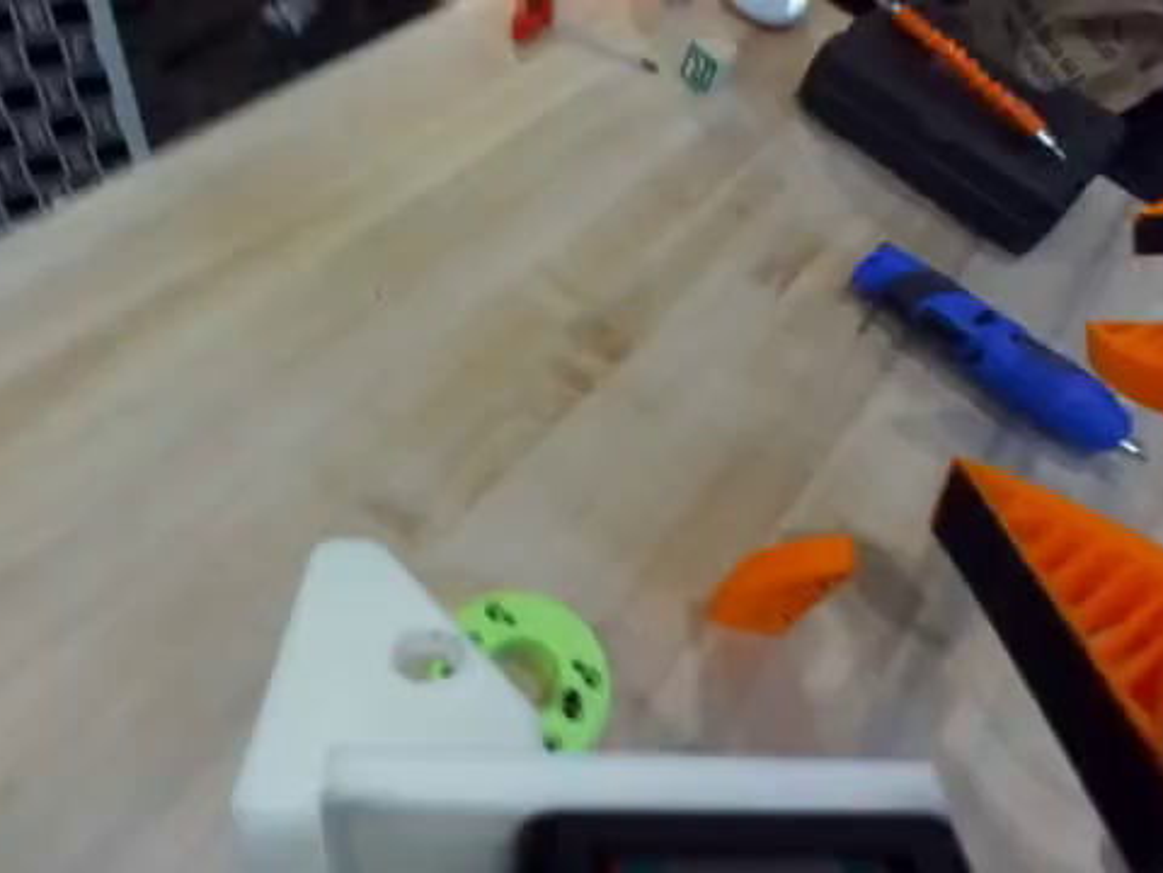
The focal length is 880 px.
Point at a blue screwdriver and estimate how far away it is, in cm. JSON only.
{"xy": [1030, 377], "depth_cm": 58.6}
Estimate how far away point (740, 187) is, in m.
0.685
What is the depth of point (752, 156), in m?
0.708
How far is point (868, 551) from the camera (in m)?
0.527
